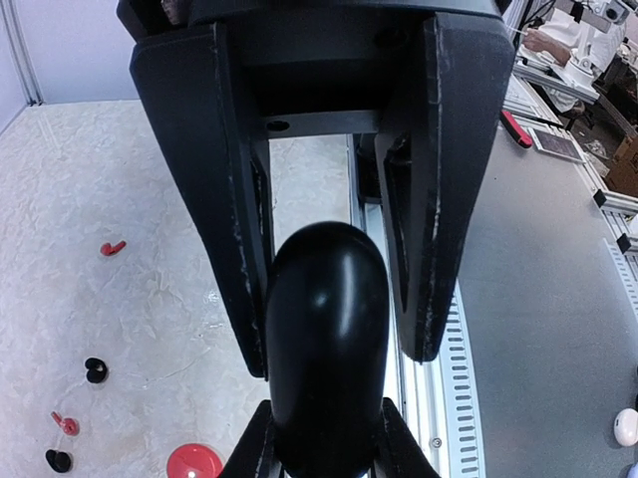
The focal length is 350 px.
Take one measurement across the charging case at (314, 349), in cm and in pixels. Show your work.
Real size ≈ 2.3 cm
Edge pixels: (266, 349), (387, 349)
Size in pixels = 387 - 266 = 121 px
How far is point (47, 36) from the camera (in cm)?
50.1
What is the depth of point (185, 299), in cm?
35.0
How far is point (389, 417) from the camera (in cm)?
8.0
